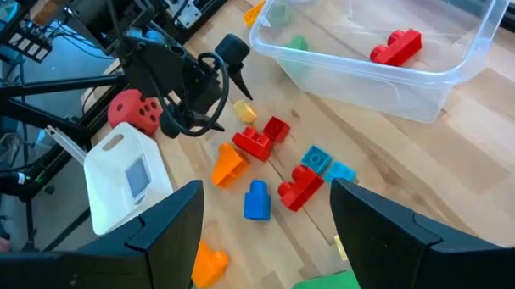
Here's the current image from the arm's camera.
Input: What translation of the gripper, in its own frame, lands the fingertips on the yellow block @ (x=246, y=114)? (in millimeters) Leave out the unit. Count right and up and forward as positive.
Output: -11, -61, 385
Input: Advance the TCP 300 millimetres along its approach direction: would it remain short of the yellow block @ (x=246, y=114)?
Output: Yes
